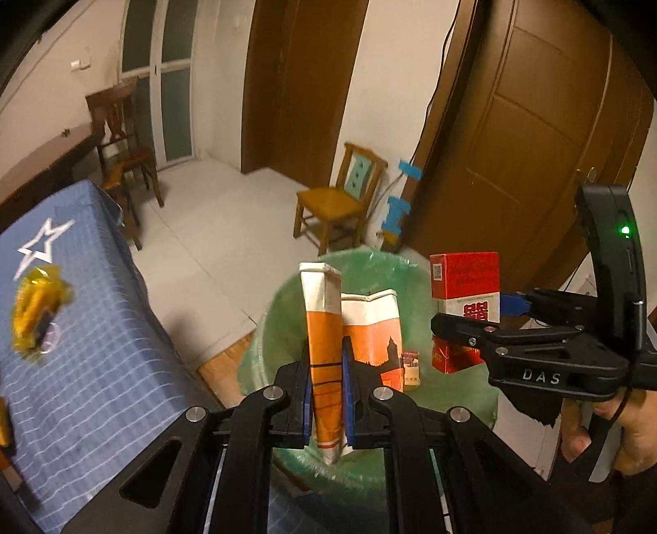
Pixel (527,365) vs pixel (464,284): is the first one farther from the camera? Answer yes or no.
Answer:
No
Pixel (263,408) vs pixel (282,350): is the first one farther from the camera? Answer yes or no.
Answer:
No
Pixel (478,184) vs pixel (299,304): is the first one farther from the camera? Answer yes or no.
Answer:
Yes
the depth at pixel (113,284)?
Answer:
19.2 centimetres
